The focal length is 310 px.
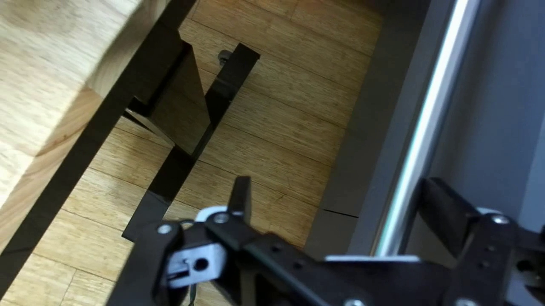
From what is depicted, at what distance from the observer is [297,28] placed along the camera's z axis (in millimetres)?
1045

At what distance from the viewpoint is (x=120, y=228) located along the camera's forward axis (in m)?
0.924

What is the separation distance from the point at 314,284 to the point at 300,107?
37.84 inches

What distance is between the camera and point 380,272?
0.298ft

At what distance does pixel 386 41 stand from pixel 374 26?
0.587 feet

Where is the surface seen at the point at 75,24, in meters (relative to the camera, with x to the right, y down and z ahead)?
(-0.117, -0.076, 0.183)

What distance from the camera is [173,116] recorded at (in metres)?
0.436

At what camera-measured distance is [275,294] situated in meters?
0.084

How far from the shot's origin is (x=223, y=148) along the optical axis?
974 mm

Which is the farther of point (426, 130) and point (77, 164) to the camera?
point (77, 164)

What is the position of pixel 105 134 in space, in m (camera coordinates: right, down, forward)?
(-0.137, -0.015, 0.253)

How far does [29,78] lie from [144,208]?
69.8 centimetres

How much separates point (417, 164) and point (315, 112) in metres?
0.878

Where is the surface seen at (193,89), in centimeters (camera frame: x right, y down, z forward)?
(-12.2, -9.6, 46.3)

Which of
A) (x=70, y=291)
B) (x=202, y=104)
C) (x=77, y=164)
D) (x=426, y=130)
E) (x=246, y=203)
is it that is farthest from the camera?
(x=70, y=291)

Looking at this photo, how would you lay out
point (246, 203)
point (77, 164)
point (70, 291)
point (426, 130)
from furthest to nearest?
point (70, 291), point (77, 164), point (426, 130), point (246, 203)

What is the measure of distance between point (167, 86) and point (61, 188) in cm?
16.4

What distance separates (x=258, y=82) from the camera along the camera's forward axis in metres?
1.010

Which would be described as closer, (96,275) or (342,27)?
(96,275)

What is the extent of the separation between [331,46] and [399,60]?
34.7 centimetres

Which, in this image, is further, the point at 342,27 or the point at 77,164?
the point at 342,27

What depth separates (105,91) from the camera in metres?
0.205

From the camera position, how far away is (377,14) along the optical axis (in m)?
1.079
